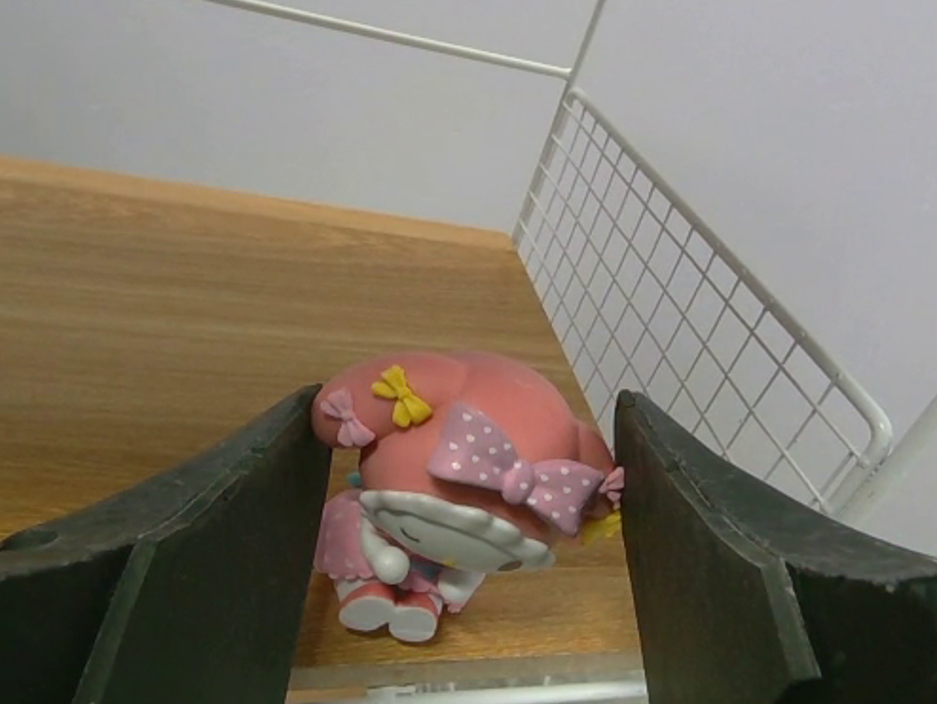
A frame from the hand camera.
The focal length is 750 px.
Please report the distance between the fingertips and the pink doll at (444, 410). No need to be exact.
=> 0.02 meters.
